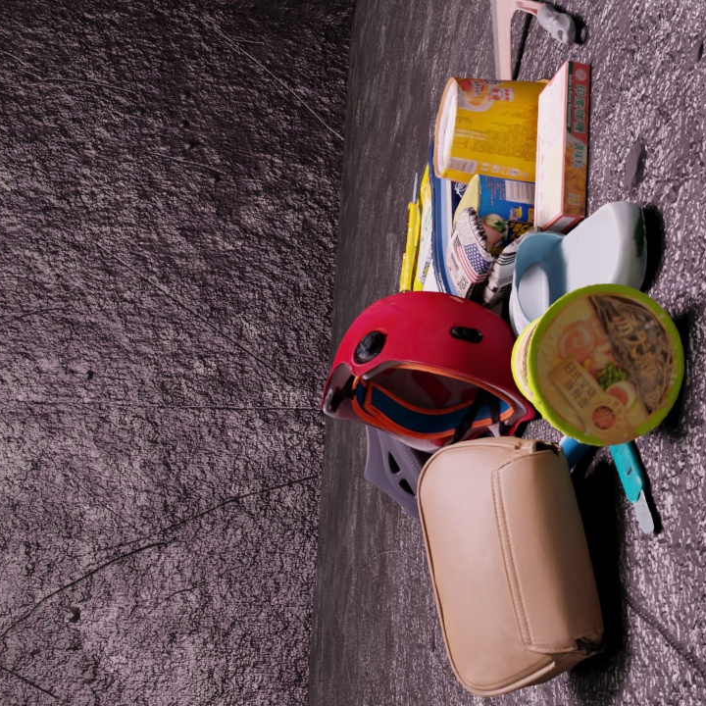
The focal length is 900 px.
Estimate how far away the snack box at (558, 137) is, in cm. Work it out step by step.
Edges: (567, 61), (560, 232)
Physical size parallel to the image plane ~ 16.7 cm
Size in pixels = sqrt((567 - 560)**2 + (232 - 61)**2) = 171 px
Distance = focal length * physical size / size in pixels = 900 * 16.7 / 171 = 87.9 cm
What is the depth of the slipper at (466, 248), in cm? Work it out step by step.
Edges: (432, 145), (440, 291)
Physical size parallel to the image plane ~ 17.4 cm
Size in pixels = sqrt((440 - 432)**2 + (291 - 145)**2) = 146 px
Distance = focal length * physical size / size in pixels = 900 * 17.4 / 146 = 107.3 cm
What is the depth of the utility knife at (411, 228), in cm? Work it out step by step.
Edges: (417, 179), (404, 291)
Physical size parallel to the image plane ~ 16.4 cm
Size in pixels = sqrt((417 - 404)**2 + (291 - 179)**2) = 113 px
Distance = focal length * physical size / size in pixels = 900 * 16.4 / 113 = 130.6 cm
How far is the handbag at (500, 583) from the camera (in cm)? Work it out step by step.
Edges: (482, 439), (535, 684)
Physical size parallel to the image plane ~ 20.7 cm
Size in pixels = sqrt((535 - 482)**2 + (684 - 439)**2) = 251 px
Distance = focal length * physical size / size in pixels = 900 * 20.7 / 251 = 74.2 cm
